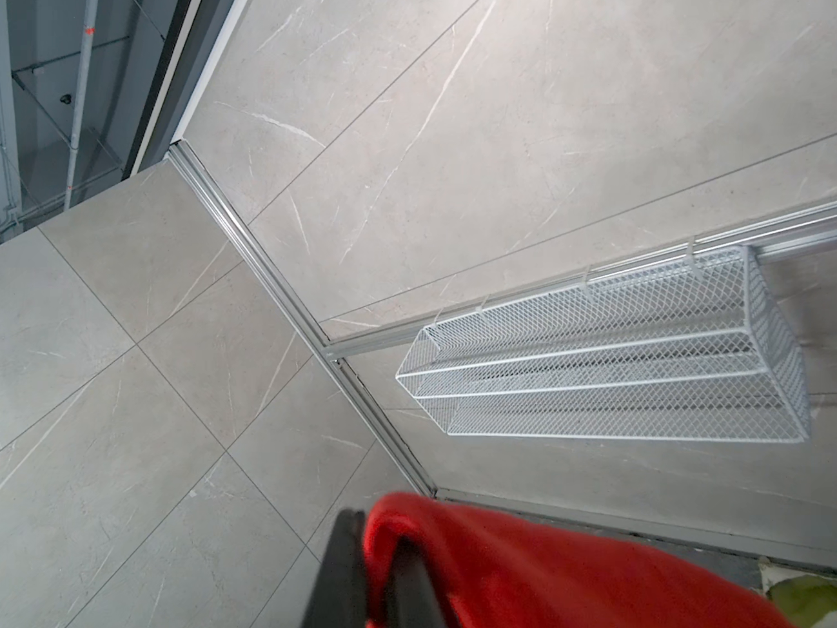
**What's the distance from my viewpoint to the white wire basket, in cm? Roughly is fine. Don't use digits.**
thirty-seven centimetres

